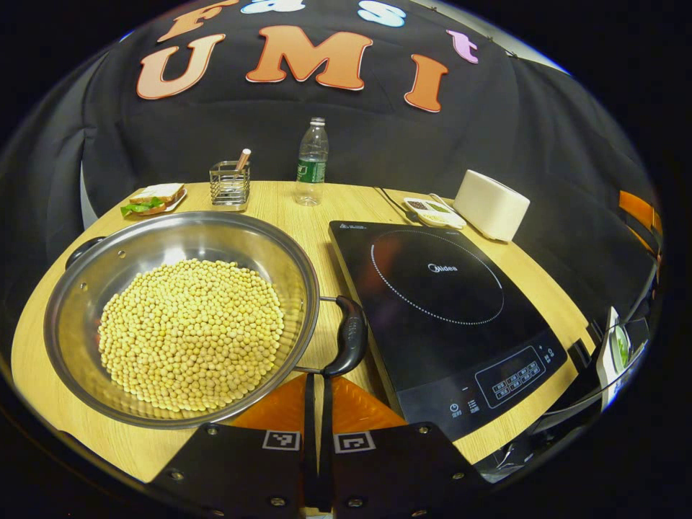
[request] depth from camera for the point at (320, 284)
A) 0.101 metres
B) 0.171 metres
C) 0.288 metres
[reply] C)
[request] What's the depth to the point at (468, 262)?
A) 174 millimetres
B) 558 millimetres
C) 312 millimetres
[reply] C)
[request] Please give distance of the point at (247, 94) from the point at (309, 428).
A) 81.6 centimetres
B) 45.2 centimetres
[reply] A)
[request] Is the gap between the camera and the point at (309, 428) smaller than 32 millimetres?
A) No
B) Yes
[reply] A)
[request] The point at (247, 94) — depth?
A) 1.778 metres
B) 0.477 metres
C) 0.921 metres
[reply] B)
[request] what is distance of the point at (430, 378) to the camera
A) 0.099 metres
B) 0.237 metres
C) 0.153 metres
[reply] C)
